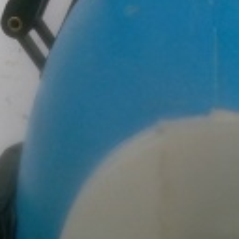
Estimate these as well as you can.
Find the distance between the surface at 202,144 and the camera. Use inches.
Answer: The surface at 202,144 sits about 2.5 inches away.
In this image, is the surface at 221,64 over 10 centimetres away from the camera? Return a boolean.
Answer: false
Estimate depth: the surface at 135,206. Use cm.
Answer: It's 6.2 centimetres away.
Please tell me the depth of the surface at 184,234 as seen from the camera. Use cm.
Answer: It's 6.0 centimetres away.
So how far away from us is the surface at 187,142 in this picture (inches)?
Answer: It's about 2.5 inches away.
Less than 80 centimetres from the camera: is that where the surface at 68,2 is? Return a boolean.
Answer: true
